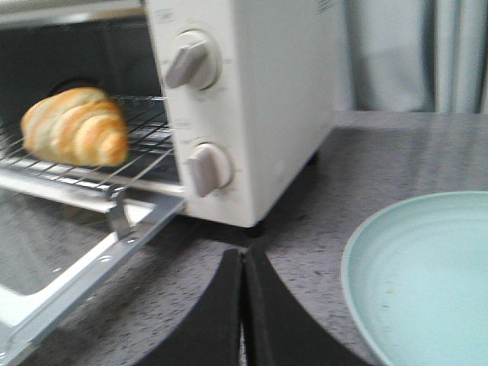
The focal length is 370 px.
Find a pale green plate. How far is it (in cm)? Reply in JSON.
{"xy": [414, 274], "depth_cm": 25.6}
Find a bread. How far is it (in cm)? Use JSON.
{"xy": [75, 127], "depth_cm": 29.4}
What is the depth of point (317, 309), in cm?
24.4
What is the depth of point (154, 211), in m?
0.302
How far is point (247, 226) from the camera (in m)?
0.287
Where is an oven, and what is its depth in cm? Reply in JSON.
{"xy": [219, 83], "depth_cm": 24.1}
